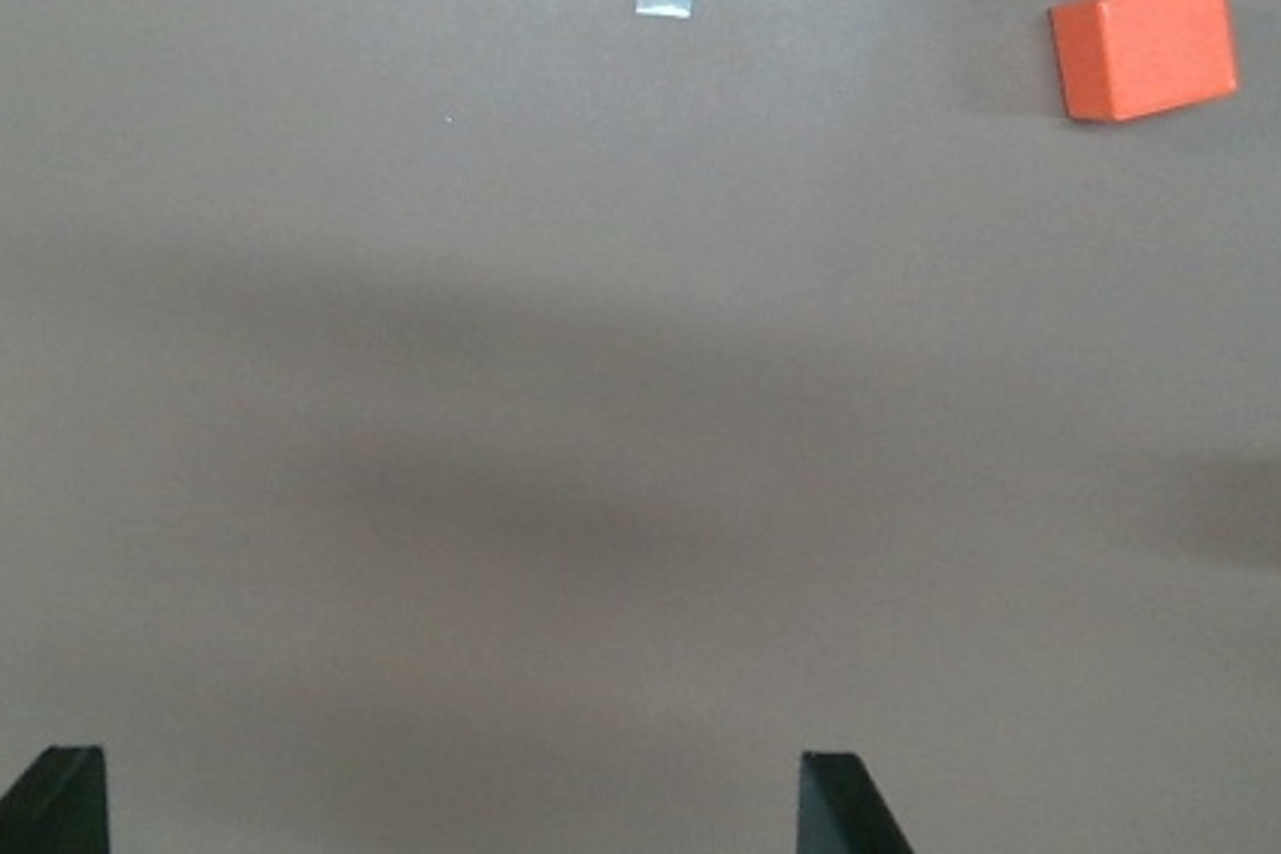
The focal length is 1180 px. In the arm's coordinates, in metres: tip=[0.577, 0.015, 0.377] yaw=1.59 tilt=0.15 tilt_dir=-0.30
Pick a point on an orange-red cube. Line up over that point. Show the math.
Orange-red cube: pixel (1143, 49)
Going straight down, the gripper lands at: (546, 281)
Gap right in the image ≈ 0.240 m
Gap up in the image ≈ 0.098 m
Image right, in the arm's axes = (cos(yaw), sin(yaw)) = (cos(1.59), sin(1.59)) = (-0.019, 1.000)
Image up, in the arm's axes = (-sin(yaw), cos(yaw)) = (-1.000, -0.019)
Move = gap right * image right + gap up * image up = 0.240 * (-0.019, 1.000) + 0.098 * (-1.000, -0.019) = (-0.103, 0.238) m
Goal = tip + move = (0.577, 0.015) + (-0.103, 0.238) = (0.474, 0.253) m
Distance to move = sqrt((-0.103)^2 + 0.238^2) = 0.259 m
Lined up before the move (within 0.02 m)? 0.259 >= 0.02, so no
